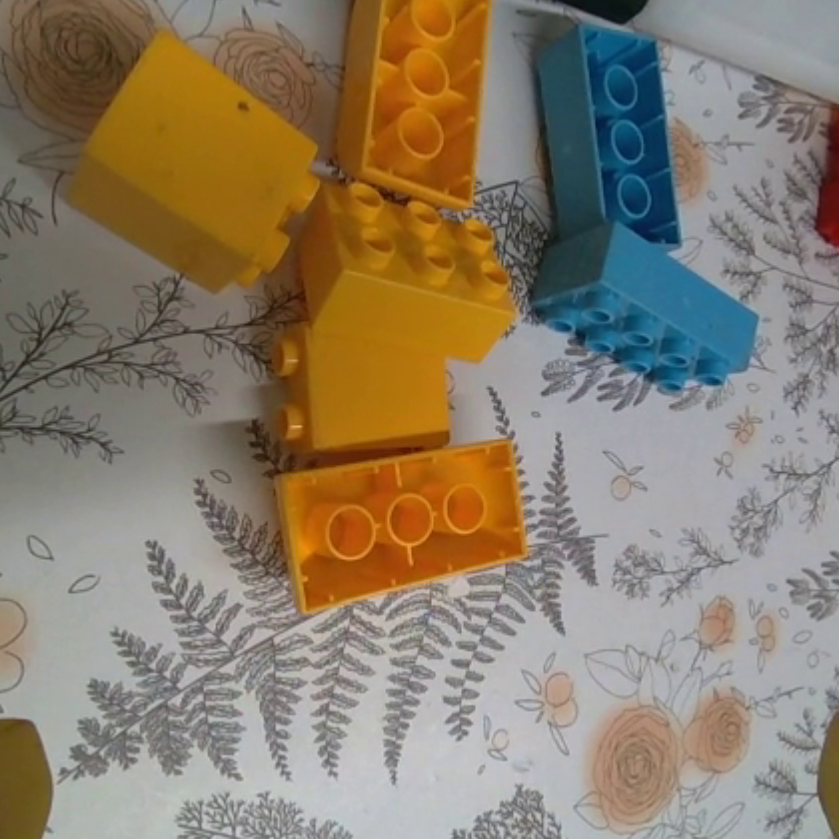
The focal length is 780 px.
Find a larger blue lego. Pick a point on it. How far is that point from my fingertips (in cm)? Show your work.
Where the fingertips would meet: at (433, 749), depth: about 9.4 cm
Larger blue lego: at (600, 74), depth: about 22.6 cm
Ahead = object depth - fingertip depth = 22.6 - 9.4 = 13.2 cm
Right of the fingertips: about 5.1 cm
Down from the fingertips: about -14.9 cm
Total distance = sqrt(ahead^2 + right^2 + down^2) = sqrt(13.2^2 + 5.1^2 + (-14.9)^2) = 20.5 cm
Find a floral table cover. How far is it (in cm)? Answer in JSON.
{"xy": [552, 748], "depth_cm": 23.5}
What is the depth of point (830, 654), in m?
0.304
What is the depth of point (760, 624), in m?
0.284
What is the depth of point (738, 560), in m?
0.279
